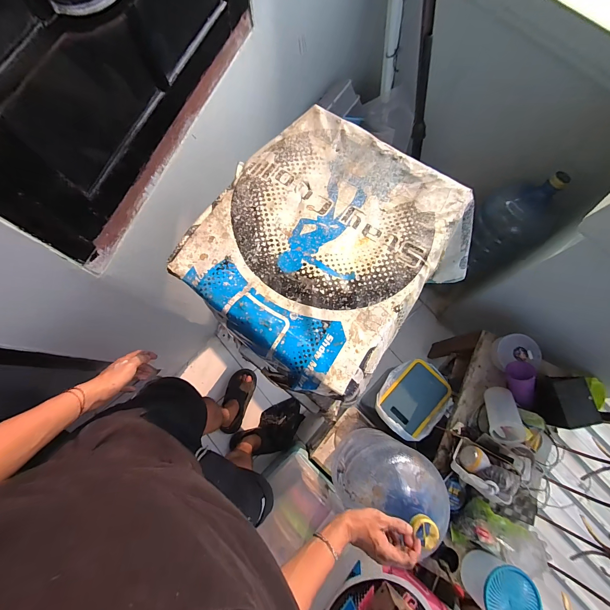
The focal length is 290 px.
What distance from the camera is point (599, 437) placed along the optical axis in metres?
1.832

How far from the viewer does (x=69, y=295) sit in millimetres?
750

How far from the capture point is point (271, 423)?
1.239 m

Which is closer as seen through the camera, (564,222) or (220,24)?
(220,24)

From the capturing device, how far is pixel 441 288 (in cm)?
142.2

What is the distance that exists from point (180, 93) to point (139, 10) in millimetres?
164

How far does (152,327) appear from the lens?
1029 millimetres

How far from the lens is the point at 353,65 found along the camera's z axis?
3.938 feet

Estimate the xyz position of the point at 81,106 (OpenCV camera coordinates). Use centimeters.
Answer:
(-51.9, -46.2, 68.4)

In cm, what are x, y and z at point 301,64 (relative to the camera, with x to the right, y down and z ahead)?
(-1.5, -89.4, 109.6)

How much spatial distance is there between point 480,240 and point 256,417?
4.033 feet

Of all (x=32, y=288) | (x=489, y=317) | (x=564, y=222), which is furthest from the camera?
(x=489, y=317)

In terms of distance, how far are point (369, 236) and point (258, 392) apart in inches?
40.18

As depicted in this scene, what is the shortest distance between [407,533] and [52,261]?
3.066 ft

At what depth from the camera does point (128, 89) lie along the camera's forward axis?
2.517ft

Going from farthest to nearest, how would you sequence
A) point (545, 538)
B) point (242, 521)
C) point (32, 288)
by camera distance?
1. point (545, 538)
2. point (32, 288)
3. point (242, 521)

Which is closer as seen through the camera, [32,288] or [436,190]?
[436,190]

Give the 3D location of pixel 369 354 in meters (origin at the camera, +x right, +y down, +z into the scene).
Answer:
(0.097, 0.074, 0.439)

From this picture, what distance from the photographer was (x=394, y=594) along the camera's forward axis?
2.692ft

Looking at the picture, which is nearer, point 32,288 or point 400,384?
point 32,288

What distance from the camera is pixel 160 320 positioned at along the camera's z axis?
1050 mm

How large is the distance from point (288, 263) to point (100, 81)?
0.692 metres

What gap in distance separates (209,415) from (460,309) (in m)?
1.147
